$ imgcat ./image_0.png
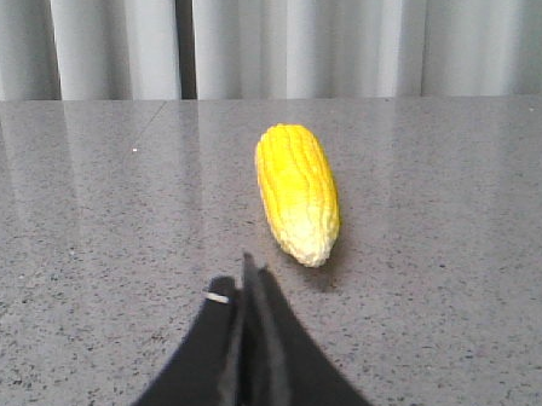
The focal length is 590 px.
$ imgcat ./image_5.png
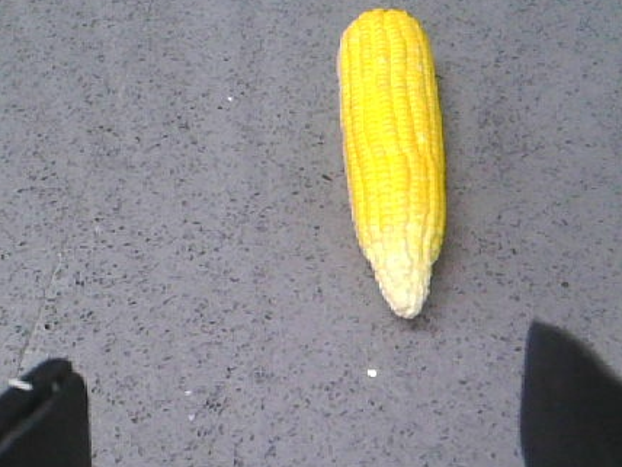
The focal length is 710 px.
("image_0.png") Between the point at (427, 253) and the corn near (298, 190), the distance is 8.7 cm.
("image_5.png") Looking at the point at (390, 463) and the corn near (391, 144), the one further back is the corn near (391, 144).
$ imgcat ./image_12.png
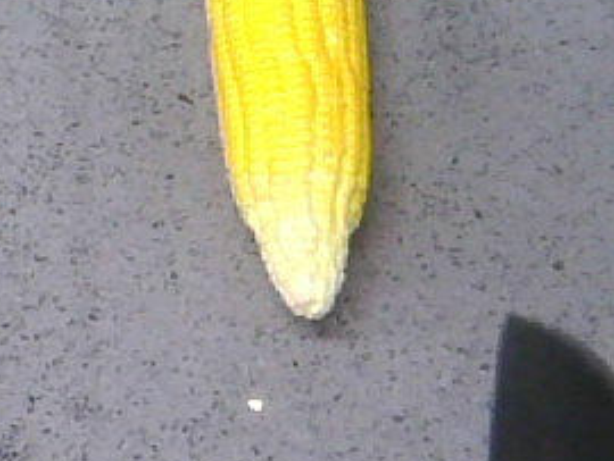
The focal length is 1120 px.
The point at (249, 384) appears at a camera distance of 31.1 cm.
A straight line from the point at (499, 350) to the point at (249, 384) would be 7.1 cm long.
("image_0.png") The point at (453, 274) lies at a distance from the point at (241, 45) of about 47.5 cm.
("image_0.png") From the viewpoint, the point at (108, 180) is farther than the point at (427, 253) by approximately 11.3 cm.
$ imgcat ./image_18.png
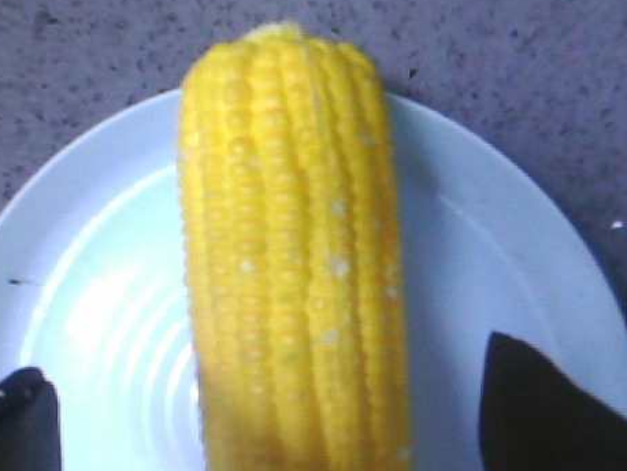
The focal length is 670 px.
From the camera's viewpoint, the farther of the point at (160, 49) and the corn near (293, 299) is the point at (160, 49).
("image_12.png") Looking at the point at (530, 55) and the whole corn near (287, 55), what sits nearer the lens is the whole corn near (287, 55).
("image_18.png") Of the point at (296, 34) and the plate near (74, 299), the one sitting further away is the plate near (74, 299).
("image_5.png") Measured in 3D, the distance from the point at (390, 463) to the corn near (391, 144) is 13.7 cm.
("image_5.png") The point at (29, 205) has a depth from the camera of 35.3 cm.
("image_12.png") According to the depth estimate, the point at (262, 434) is 30.3 cm from the camera.
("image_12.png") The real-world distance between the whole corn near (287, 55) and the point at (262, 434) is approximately 10.8 cm.
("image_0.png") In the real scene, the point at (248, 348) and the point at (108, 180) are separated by 41.5 cm, point to point.
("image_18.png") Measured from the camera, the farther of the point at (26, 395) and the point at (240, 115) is the point at (240, 115).
